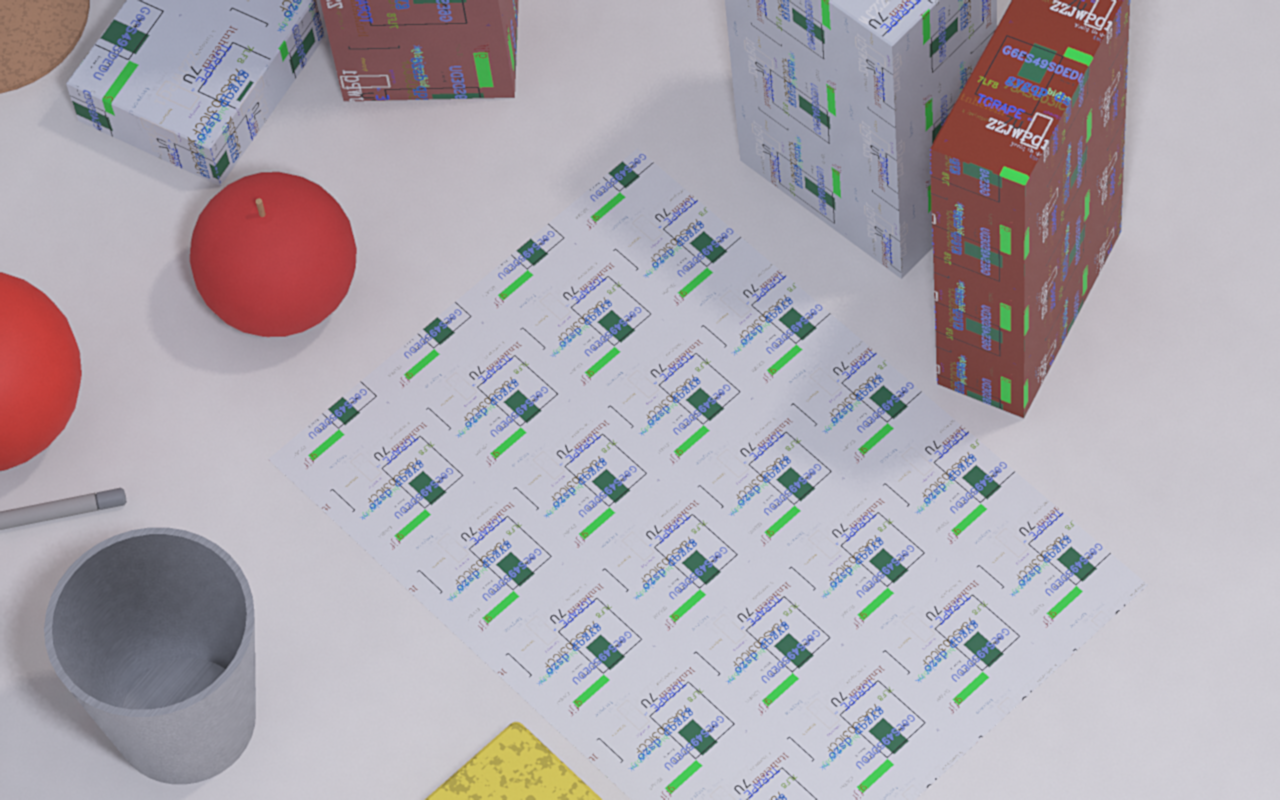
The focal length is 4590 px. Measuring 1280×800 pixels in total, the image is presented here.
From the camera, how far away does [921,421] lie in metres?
1.876

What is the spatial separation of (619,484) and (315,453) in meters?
0.127

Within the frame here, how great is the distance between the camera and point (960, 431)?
187.3cm

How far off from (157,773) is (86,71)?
1.064 feet

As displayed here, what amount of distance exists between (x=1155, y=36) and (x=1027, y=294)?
0.215 meters

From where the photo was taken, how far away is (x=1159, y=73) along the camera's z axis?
1.951 m

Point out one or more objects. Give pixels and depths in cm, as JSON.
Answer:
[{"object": "box", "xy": [1027, 194], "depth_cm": 172.6}]

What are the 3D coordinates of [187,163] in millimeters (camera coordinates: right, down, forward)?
(-193, -101, 1954)

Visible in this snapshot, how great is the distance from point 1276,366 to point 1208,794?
0.194 m

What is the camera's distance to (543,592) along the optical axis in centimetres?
185.0

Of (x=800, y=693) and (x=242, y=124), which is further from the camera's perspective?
(x=242, y=124)

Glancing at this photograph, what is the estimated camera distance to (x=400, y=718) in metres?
1.828

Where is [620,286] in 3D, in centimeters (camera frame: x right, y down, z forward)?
(-0.8, -4.7, 191.8)

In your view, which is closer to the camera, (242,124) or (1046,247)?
(1046,247)

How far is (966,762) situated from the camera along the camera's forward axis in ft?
5.908

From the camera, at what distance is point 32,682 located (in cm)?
184.7

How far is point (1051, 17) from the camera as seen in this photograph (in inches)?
68.96
